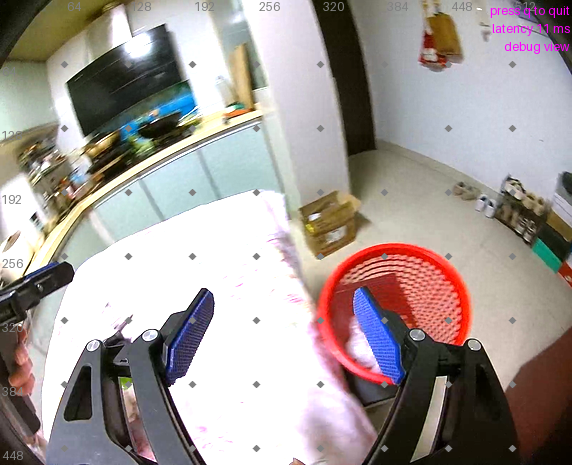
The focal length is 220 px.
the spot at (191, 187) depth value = 45 inches.
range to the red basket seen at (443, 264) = 10 inches.
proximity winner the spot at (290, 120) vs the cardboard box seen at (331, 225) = The spot at (290, 120).
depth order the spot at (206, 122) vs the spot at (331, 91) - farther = The spot at (206, 122).
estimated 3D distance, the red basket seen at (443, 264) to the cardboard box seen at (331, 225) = 34 inches.
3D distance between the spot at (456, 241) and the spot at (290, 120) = 45 inches.
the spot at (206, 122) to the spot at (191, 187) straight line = 22 inches.
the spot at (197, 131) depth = 43 inches.
